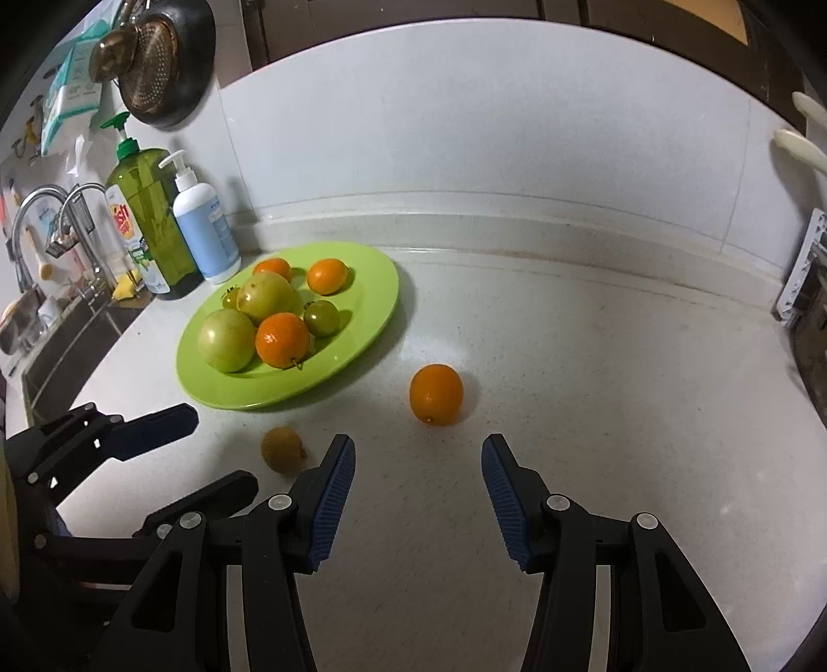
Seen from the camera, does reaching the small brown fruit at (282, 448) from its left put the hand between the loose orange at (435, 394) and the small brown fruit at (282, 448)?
No.
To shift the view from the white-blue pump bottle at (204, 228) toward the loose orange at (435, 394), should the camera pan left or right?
Right.
